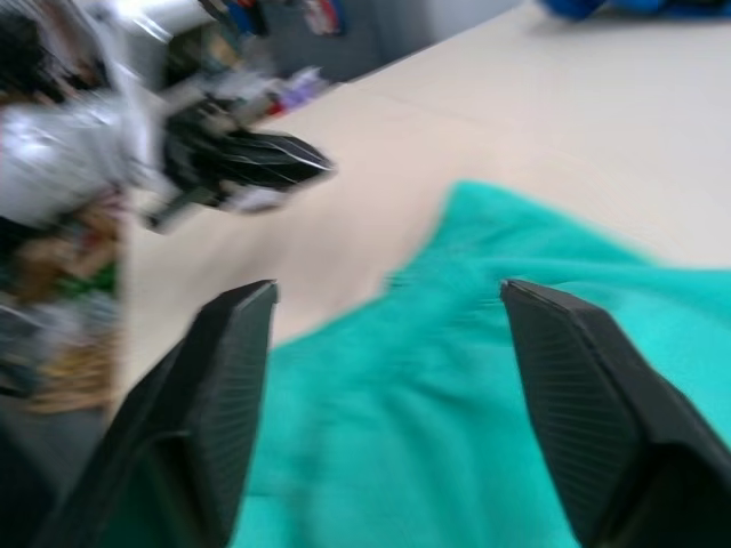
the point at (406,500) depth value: 16.8 cm
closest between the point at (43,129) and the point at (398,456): The point at (398,456)
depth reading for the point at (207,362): 6.6 cm
